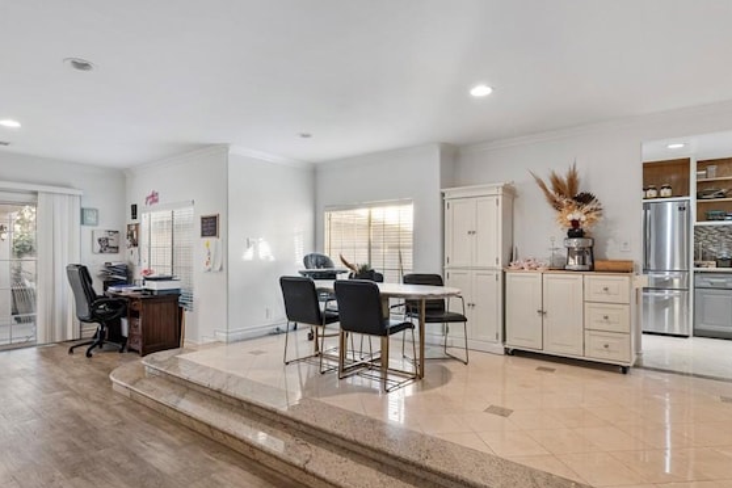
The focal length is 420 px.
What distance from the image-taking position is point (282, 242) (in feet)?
20.1

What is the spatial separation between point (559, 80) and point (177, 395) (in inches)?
164

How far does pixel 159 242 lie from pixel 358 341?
11.3 feet

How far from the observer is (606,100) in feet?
12.8

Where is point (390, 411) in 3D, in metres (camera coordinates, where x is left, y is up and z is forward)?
(-0.17, -1.21, 3.04)

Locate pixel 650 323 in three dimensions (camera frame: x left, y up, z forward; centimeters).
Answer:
(-411, -115, 617)

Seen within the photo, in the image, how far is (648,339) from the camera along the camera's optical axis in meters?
5.90

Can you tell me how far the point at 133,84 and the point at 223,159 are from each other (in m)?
1.99

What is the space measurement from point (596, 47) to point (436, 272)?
3.11 m

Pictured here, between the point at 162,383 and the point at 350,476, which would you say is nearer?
the point at 350,476

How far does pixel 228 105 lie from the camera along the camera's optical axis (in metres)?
3.93

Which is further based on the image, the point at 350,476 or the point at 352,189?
the point at 352,189

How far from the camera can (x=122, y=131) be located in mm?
4711

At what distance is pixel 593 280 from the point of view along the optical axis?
4.29 meters

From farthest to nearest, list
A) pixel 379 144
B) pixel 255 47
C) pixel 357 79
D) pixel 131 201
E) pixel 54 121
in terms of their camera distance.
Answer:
pixel 131 201
pixel 379 144
pixel 54 121
pixel 357 79
pixel 255 47

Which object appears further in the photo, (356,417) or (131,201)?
(131,201)

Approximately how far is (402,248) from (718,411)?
3.57m

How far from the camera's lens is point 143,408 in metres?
3.58

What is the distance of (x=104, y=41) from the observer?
2.69m

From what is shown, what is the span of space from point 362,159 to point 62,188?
4.39 meters

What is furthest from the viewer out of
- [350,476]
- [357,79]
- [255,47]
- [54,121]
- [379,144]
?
[379,144]

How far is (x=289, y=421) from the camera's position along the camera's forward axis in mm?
2926

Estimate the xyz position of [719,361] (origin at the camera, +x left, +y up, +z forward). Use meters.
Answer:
(-3.83, -1.27, 4.63)
